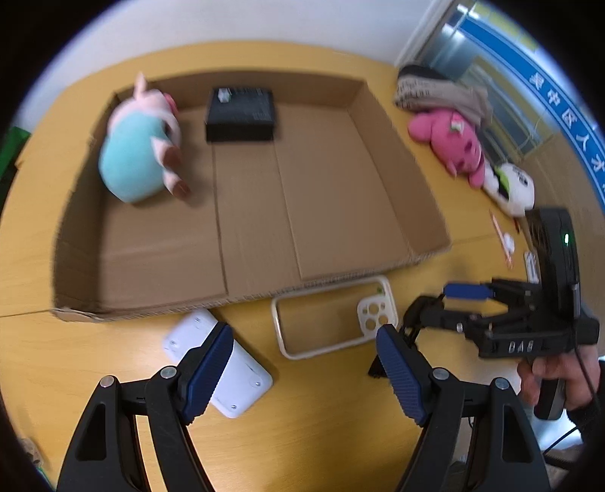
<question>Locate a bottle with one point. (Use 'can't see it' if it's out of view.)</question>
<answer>can't see it</answer>
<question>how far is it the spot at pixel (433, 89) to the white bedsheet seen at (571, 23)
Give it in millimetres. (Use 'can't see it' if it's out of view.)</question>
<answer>can't see it</answer>
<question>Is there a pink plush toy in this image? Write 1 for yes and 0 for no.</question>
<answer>1</answer>
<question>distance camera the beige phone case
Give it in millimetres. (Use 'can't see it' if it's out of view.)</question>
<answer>256</answer>
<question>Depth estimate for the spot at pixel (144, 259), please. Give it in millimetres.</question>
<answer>216</answer>
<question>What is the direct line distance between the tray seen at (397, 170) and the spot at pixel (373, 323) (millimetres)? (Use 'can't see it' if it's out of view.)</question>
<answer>220</answer>
